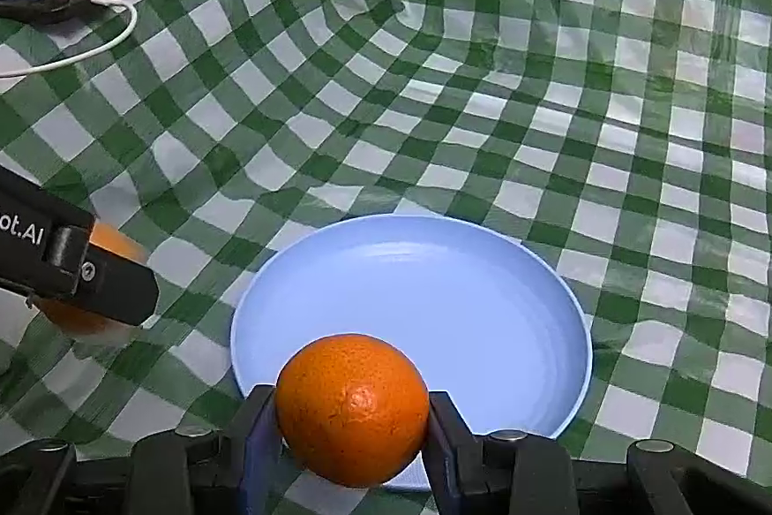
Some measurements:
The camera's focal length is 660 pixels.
From what you can see, is the orange @ 350,401 too wide to fit between fingers opened to 2 inches? Write 1 for yes and 0 for no.
Answer: 0
Relative to the blue plate @ 488,321, which way is the orange @ 350,401 in the photo: right or left?
Answer: left
If the orange @ 350,401 stays put, does the blue plate @ 488,321 need a nudge closer to the camera or farther from the camera to meet it?
Answer: closer
